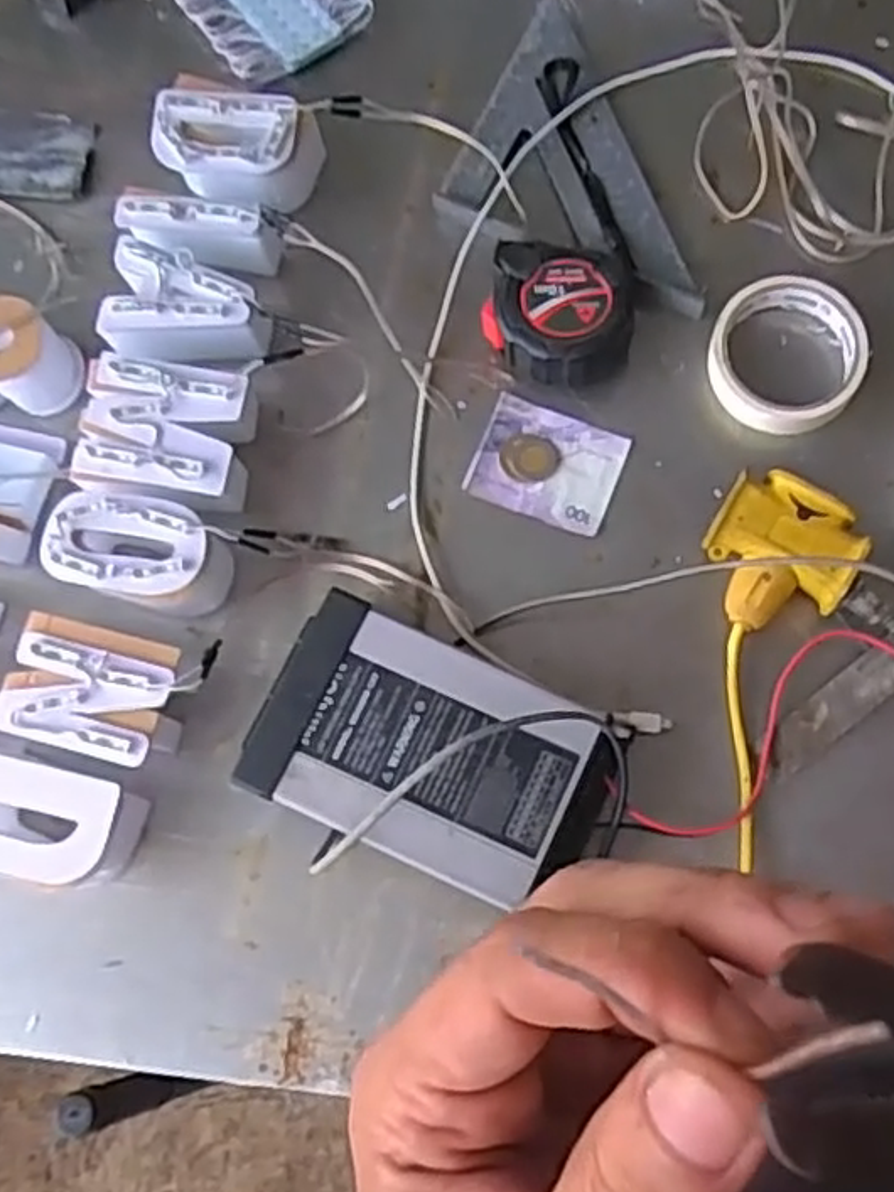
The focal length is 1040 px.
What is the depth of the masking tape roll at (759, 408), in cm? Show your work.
Edges: (706, 355), (870, 355)
Physical size ≈ 9.6 cm
Apparent size = 870 − 706 = 164 px
Distance = focal length × physical size ÷ apparent size = 1040 × 9.6 ÷ 164 = 60.9 cm
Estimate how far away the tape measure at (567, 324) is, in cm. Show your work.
Edges: (480, 314), (634, 314)
Physical size ≈ 9.0 cm
Apparent size = 634 − 480 = 154 px
Distance = focal length × physical size ÷ apparent size = 1040 × 9.0 ÷ 154 = 60.8 cm
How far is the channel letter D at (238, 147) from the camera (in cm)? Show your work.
Edges: (150, 130), (325, 161)
Physical size ≈ 10.7 cm
Apparent size = √((325 − 150)² + (161 − 130)²) = 178 px
Distance = focal length × physical size ÷ apparent size = 1040 × 10.7 ÷ 178 = 62.5 cm
